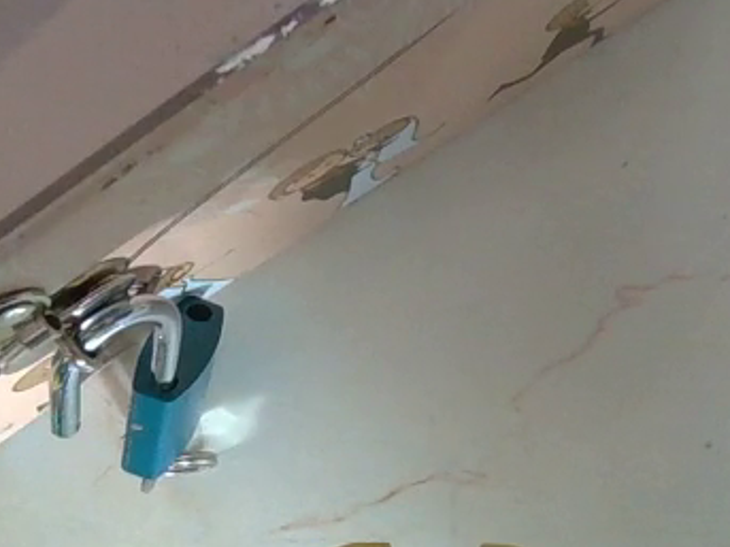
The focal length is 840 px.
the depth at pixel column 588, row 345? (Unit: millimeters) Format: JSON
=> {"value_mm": 152}
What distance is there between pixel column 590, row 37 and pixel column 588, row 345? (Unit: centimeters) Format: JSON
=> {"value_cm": 5.5}
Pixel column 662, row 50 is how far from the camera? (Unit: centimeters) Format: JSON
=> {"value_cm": 14.8}
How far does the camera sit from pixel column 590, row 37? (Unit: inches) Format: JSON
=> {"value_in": 5.6}
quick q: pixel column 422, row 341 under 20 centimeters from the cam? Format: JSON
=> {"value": true}
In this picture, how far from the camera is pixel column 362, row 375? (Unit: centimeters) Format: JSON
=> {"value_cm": 16.3}
